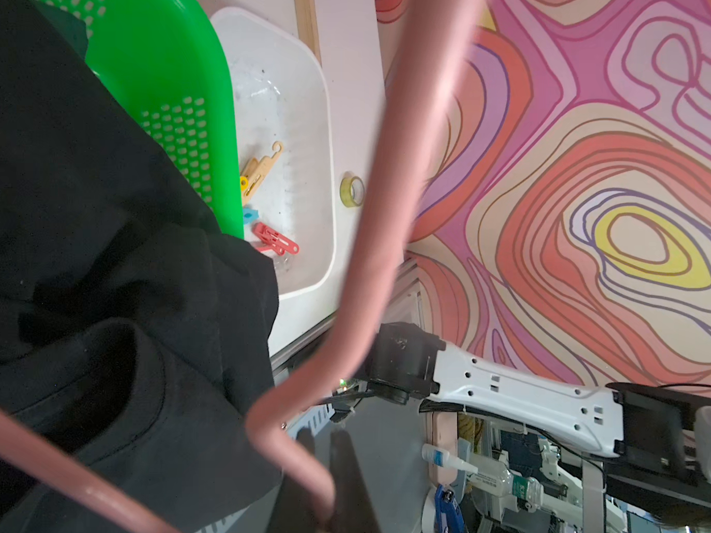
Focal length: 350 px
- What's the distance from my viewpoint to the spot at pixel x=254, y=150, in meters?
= 0.380
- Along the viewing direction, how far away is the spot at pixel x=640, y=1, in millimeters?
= 487
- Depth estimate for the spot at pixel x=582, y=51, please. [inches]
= 20.8
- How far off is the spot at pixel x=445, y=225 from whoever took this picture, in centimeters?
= 70.8
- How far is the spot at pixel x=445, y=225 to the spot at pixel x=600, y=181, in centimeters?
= 24.3
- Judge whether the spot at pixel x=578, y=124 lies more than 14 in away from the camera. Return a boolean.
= true
